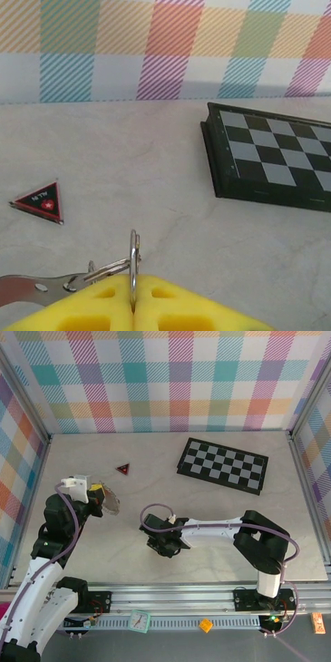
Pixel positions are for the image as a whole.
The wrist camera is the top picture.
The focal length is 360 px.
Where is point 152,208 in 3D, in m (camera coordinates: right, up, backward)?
(-0.017, -0.054, -0.454)

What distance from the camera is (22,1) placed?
47.3cm

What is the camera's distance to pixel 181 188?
495 millimetres

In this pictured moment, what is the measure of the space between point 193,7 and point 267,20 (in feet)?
0.521

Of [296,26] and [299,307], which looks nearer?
[299,307]

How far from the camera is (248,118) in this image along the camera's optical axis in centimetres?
59.6

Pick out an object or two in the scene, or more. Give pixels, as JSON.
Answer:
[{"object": "keyring", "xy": [133, 255]}]

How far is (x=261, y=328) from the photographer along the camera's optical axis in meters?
0.068

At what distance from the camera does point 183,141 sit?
57.6 cm

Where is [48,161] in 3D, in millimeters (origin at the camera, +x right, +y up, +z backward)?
(-159, 5, -472)

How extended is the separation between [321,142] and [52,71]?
445mm

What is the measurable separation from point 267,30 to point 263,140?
0.813ft

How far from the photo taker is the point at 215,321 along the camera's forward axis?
70 millimetres

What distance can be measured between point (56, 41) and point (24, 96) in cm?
10.8

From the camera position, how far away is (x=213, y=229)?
0.452 m

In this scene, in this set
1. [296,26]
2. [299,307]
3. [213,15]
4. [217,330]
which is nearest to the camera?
[217,330]

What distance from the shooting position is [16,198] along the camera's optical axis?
41.2 cm

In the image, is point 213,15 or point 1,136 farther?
point 213,15
